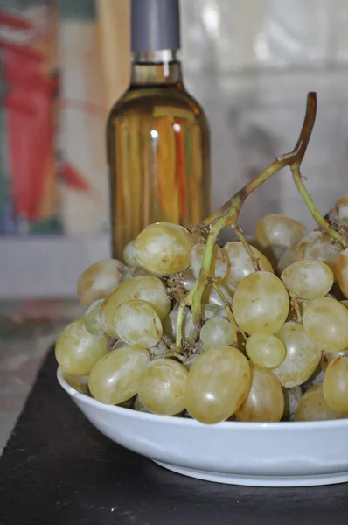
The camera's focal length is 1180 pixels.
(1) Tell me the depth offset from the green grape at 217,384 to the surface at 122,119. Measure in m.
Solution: 0.205 m
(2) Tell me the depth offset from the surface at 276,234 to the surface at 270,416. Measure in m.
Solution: -0.070 m
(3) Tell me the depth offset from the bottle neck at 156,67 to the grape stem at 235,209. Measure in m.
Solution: -0.168 m
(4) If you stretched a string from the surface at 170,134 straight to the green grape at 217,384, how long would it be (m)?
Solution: 0.228 m
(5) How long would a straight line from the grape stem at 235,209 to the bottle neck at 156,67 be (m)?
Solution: 0.189 m
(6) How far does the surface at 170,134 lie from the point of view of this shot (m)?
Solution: 0.612 m
